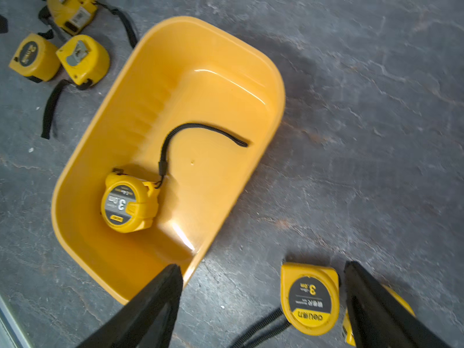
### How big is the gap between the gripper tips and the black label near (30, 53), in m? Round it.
It's 0.42 meters.

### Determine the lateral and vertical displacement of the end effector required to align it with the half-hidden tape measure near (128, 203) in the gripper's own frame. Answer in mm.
In gripper coordinates, pointing the fingers straight at the half-hidden tape measure near (128, 203) calls for a shift of 148 millimeters to the left and 41 millimeters down.

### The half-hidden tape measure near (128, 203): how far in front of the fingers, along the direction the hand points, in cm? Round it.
The half-hidden tape measure near (128, 203) is 11 centimeters ahead.

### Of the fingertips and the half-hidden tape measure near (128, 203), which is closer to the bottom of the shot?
The fingertips are closer to the bottom edge than the half-hidden tape measure near (128, 203).

